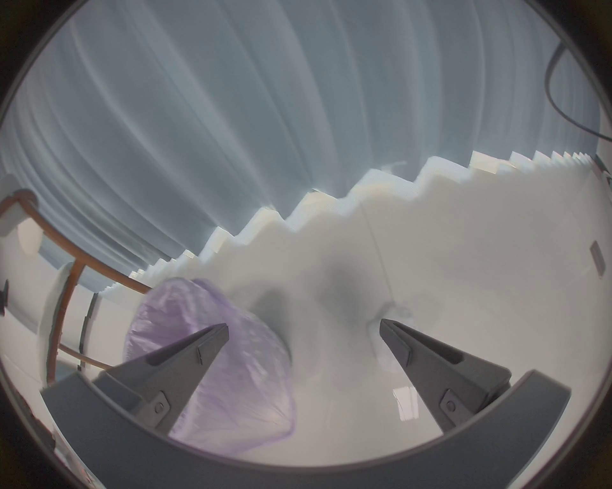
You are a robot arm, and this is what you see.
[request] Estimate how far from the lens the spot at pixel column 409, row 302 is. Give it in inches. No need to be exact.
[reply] 11 inches
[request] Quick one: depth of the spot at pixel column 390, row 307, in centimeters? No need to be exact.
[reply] 29 centimeters
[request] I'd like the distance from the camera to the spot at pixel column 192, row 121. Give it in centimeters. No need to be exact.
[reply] 31 centimeters
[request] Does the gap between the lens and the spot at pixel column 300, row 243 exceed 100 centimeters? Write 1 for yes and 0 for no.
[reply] 0
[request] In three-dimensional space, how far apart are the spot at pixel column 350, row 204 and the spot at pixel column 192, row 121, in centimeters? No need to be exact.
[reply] 49 centimeters
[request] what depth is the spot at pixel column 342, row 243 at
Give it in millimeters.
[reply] 416 millimeters
